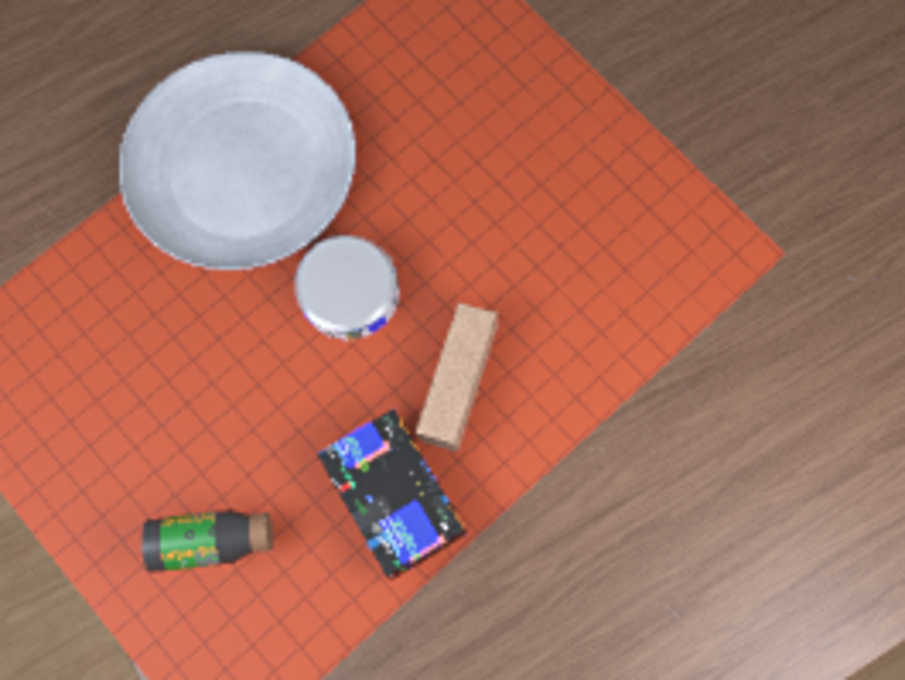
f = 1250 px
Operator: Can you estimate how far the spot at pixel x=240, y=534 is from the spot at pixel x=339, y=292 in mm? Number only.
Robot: 212
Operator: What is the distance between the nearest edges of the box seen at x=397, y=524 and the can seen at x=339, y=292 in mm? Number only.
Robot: 76
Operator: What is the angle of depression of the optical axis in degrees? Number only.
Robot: 74
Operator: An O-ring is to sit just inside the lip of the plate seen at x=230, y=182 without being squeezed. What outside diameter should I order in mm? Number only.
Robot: 203
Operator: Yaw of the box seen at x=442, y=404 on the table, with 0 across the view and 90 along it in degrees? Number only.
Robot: 72
